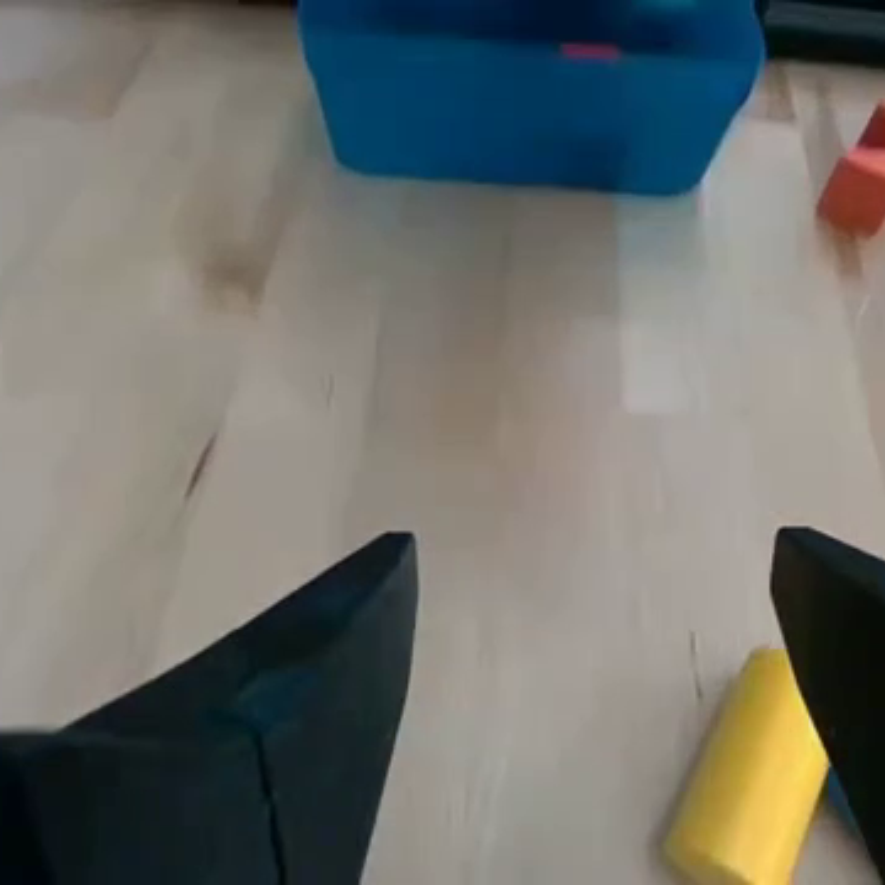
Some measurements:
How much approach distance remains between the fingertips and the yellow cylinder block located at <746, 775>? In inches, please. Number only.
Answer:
2.3
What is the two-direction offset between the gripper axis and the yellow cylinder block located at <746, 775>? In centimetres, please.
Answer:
right: 4.8, down: 9.3
